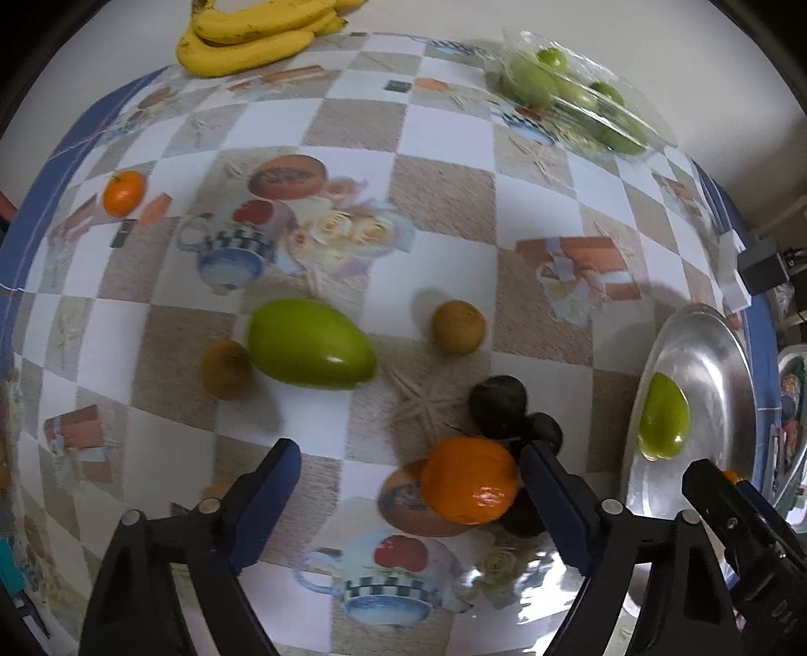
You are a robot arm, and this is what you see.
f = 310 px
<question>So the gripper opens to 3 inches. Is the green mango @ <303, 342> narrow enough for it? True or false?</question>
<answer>true</answer>
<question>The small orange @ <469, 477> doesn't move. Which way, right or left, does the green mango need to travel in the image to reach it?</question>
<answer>right</answer>
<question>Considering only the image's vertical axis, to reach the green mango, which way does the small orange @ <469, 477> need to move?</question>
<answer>up</answer>
